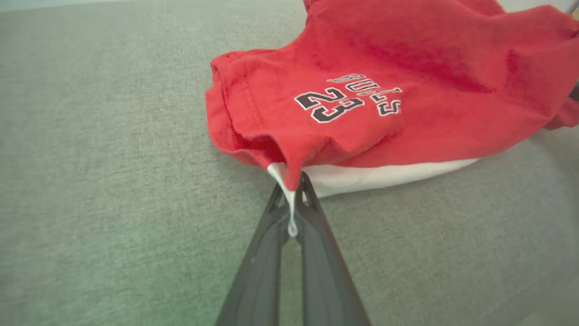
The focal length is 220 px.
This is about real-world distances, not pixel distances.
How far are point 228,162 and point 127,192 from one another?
2.12 inches

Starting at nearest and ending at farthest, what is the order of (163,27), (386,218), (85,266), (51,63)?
(85,266)
(386,218)
(51,63)
(163,27)

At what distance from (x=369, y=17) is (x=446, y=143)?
4.29 inches

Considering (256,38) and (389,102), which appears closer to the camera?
(389,102)

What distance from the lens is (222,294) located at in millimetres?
98

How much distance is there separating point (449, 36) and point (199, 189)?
204 mm

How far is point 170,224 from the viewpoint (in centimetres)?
10.9

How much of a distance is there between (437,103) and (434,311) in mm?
139

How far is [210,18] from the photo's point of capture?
0.228 m

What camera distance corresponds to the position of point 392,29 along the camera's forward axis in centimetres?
16.5

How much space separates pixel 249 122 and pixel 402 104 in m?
0.108

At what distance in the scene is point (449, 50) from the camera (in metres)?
0.163

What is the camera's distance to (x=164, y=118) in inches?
5.52

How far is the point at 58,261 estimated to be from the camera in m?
0.094

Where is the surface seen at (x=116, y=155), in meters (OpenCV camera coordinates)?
(-0.098, -0.010, 0.122)

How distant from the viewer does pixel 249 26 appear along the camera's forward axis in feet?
0.738

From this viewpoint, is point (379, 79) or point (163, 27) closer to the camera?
point (379, 79)

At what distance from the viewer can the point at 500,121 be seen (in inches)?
6.24

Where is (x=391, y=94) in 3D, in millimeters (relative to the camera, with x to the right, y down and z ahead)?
(68, -53, 147)

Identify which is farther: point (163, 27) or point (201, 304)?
point (163, 27)

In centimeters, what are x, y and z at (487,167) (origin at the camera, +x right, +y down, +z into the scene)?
(15.2, -0.4, 16.5)

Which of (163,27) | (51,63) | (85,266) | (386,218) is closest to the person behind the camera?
(85,266)

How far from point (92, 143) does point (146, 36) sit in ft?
0.408
